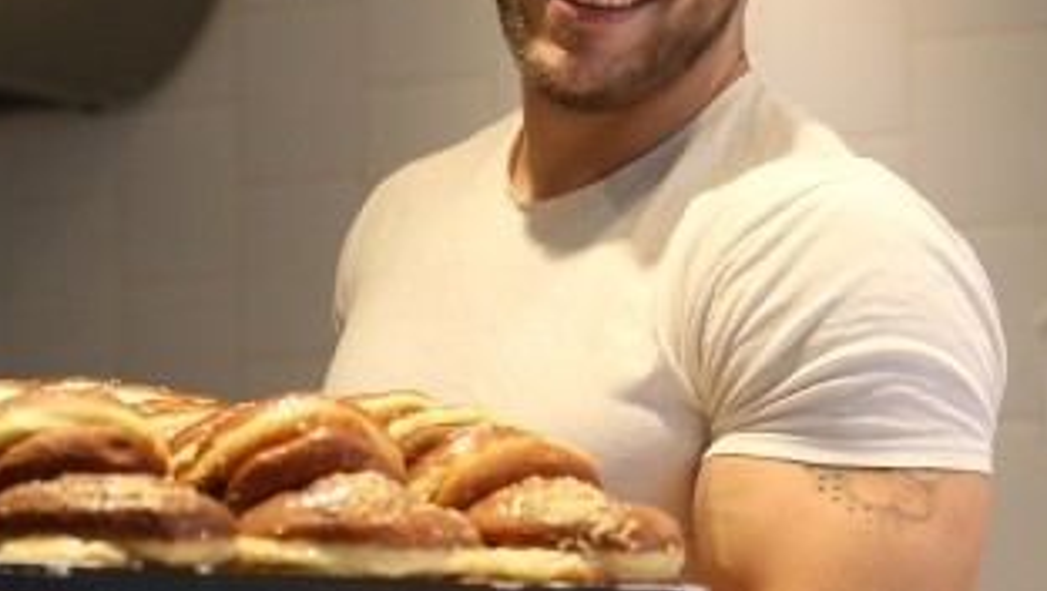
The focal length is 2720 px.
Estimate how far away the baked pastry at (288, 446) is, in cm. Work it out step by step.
Edges: (173, 471), (383, 427)
Actual span ≈ 10.6 cm
Apparent span = √((383 - 173)² + (471 - 427)²) = 215 px
Depth = focal length · actual span / apparent span = 2720 · 10.6 / 215 = 134.1 cm
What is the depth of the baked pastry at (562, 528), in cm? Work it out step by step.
Edges: (464, 512), (682, 567)
Actual span ≈ 10.9 cm
Apparent span = √((682 - 464)² + (567 - 512)²) = 225 px
Depth = focal length · actual span / apparent span = 2720 · 10.9 / 225 = 131.8 cm
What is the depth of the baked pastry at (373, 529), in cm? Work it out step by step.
Edges: (237, 527), (475, 529)
Actual span ≈ 11.2 cm
Apparent span = √((475 - 237)² + (529 - 527)²) = 238 px
Depth = focal length · actual span / apparent span = 2720 · 11.2 / 238 = 128.0 cm
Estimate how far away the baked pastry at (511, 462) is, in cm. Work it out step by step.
Edges: (411, 488), (585, 455)
Actual span ≈ 9.0 cm
Apparent span = √((585 - 411)² + (488 - 455)²) = 177 px
Depth = focal length · actual span / apparent span = 2720 · 9.0 / 177 = 138.3 cm
